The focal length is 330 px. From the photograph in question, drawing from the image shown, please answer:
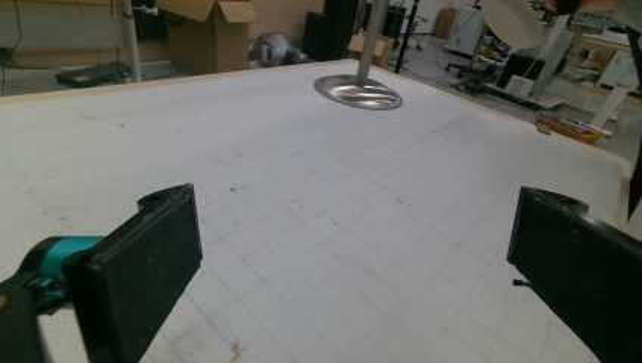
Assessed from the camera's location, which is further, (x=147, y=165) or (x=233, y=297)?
(x=147, y=165)

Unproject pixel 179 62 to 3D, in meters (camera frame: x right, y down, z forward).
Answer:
(-0.999, -0.838, 2.305)

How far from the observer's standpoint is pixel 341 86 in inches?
21.22

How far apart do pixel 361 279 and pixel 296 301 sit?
0.048m

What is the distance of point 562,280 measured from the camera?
78 millimetres

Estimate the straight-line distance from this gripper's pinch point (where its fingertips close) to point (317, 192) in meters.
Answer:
0.178

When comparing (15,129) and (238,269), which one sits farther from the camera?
(15,129)

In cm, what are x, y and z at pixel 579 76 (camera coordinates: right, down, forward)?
(285.1, -116.5, 360.2)

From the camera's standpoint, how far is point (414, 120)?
0.488 metres

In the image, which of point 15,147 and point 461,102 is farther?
point 461,102

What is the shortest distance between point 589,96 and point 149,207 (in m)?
4.534

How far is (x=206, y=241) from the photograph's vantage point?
222 mm

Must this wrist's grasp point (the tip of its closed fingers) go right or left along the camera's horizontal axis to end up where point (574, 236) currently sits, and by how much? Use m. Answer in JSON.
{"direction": "right", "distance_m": 0.048}

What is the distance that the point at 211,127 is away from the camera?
36.0 cm

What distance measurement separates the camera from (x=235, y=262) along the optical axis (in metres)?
0.211

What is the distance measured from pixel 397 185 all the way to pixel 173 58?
246.4cm

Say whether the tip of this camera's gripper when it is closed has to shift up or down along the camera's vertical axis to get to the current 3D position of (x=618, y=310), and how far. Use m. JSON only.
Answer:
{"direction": "down", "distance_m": 0.018}

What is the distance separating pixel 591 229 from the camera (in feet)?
0.230

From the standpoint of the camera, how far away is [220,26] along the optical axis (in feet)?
6.523

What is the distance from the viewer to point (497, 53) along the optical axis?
12.011 feet

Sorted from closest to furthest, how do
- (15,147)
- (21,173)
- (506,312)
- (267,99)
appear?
(506,312) → (21,173) → (15,147) → (267,99)

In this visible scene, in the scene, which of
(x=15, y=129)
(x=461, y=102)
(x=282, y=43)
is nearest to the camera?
(x=15, y=129)

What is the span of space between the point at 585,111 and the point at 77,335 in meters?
4.484

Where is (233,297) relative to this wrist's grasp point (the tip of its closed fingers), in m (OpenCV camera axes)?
(-0.060, 0.060, 0.076)

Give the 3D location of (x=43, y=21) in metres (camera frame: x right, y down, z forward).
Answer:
(-1.260, -0.725, 1.481)

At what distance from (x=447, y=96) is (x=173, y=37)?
2194 mm

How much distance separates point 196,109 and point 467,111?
44.5cm
